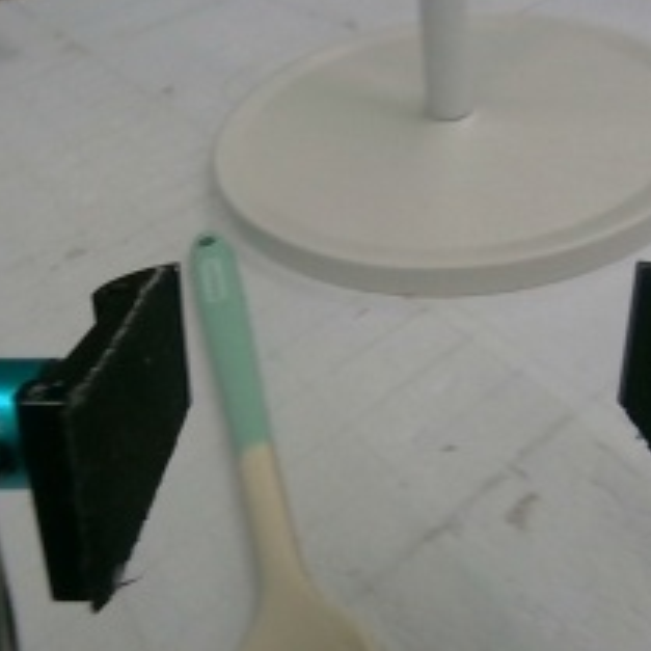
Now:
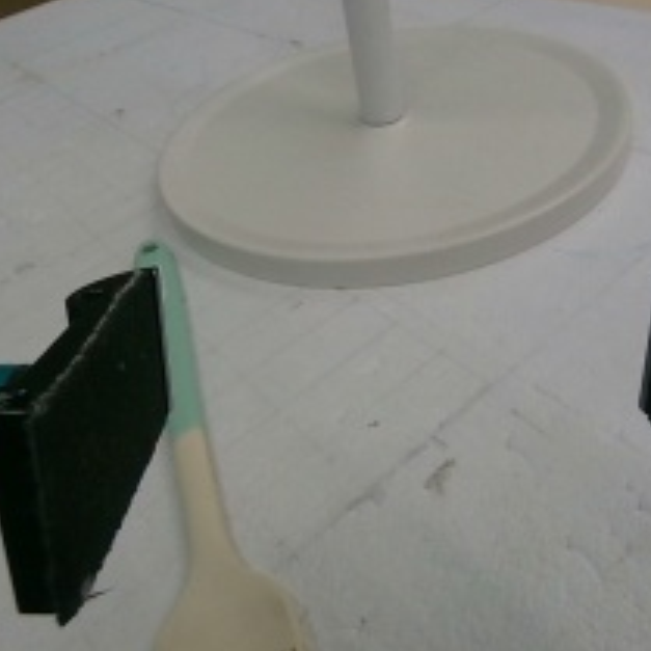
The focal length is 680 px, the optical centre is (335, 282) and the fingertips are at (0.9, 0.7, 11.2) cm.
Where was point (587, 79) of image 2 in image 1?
out of view
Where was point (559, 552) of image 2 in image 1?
out of view
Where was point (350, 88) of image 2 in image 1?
[416, 79]
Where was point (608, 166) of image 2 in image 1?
out of view
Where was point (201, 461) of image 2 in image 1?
[268, 479]
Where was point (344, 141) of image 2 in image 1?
[407, 136]
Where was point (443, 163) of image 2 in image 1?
[516, 166]
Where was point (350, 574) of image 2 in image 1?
[429, 613]
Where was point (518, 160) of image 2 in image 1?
[597, 167]
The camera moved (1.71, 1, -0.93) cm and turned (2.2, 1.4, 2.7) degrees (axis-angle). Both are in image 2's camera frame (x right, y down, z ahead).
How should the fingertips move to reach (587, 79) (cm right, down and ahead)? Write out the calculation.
In image 1: out of view, so can't triangulate
Depth: about 29.8 cm
Right of the camera = (x - centre x) * depth / focal length = (587 - 335) * 29.8 / 680 = 11.0 cm
Down from the camera = (y - centre y) * depth / focal length = (79 - 282) * 29.8 / 680 = -8.9 cm
Offset = (right, down, depth) - fingertips = (11.0, -8.9, 29.8) - (0.9, 0.7, 11.2) = (10.1, -9.6, 18.6) cm
Would closing now pinch that exact spot? no
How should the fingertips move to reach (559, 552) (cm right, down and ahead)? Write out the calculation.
In image 1: out of view, so can't triangulate
Depth: about 14.8 cm
Right of the camera = (x - centre x) * depth / focal length = (559 - 335) * 14.8 / 680 = 4.9 cm
Down from the camera = (y - centre y) * depth / focal length = (552 - 282) * 14.8 / 680 = 5.9 cm
Offset = (right, down, depth) - fingertips = (4.9, 5.9, 14.8) - (0.9, 0.7, 11.2) = (4.0, 5.2, 3.6) cm
Would closing now pinch that exact spot? no
